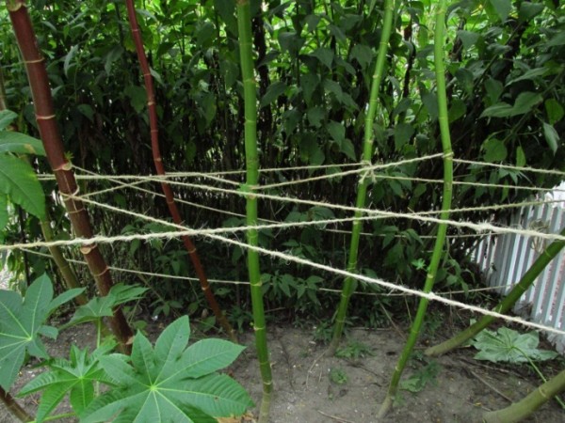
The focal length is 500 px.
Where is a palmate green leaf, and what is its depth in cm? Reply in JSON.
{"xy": [69, 381], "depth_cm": 100.4}
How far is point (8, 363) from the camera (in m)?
1.006
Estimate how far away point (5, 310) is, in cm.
106.6
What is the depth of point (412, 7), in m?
1.479
